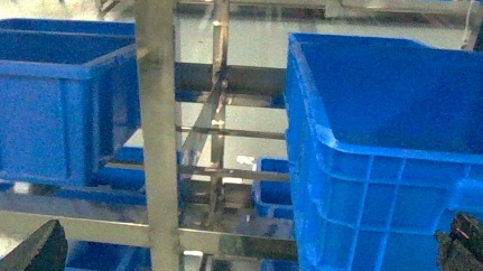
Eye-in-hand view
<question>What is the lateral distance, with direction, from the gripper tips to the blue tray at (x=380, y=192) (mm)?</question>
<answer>131 mm to the right</answer>
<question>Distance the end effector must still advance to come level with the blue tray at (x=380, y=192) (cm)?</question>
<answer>22.8 cm</answer>
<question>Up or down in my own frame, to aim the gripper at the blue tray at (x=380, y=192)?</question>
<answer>down</answer>
